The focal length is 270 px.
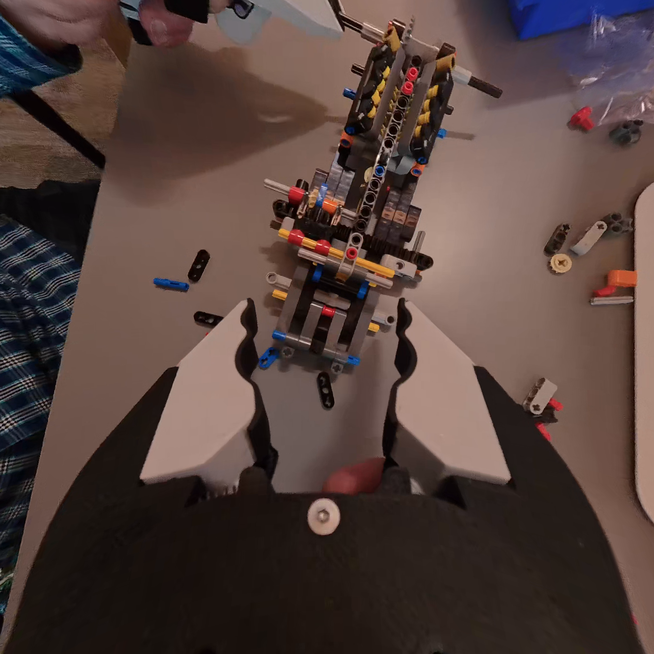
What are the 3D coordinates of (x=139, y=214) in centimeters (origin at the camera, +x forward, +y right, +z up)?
(20.8, -14.2, 8.5)

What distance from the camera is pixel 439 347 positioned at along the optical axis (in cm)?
9.8

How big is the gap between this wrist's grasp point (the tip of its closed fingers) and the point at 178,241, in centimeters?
13.1

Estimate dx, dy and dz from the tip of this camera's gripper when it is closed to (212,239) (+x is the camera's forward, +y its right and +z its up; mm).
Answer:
(49, -85, 49)

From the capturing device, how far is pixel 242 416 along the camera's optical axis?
72 millimetres

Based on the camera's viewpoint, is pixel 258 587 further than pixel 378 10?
No

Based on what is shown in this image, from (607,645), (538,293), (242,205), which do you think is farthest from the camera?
(242,205)

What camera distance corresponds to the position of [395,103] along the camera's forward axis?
0.520 ft

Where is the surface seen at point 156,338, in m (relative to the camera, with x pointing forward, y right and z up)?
(0.193, -0.120, -0.008)

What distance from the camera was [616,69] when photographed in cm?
19.5

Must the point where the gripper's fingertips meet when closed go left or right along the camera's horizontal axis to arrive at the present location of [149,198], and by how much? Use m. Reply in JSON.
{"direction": "left", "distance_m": 0.136}

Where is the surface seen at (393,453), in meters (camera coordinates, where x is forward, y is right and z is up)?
(0.075, 0.018, -0.035)

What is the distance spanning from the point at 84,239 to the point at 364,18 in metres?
0.337

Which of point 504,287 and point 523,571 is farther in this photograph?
point 504,287

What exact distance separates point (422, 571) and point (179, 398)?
2.70 inches

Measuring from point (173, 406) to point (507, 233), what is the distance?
220 mm

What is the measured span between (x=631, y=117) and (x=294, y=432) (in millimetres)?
307

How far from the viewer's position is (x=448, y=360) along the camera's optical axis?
0.092 m

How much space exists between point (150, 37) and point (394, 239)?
0.220m

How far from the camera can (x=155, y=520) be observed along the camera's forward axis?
5.2 cm

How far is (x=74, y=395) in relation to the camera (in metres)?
0.190

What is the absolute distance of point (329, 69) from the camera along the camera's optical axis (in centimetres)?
21.6

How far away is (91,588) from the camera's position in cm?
4.4

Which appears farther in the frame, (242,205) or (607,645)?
(242,205)

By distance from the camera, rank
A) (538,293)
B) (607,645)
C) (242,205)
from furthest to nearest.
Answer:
(242,205) → (538,293) → (607,645)

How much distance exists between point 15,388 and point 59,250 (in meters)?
0.156

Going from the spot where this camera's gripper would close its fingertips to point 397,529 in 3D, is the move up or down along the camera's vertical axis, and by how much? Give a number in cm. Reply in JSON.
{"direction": "down", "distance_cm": 5.0}
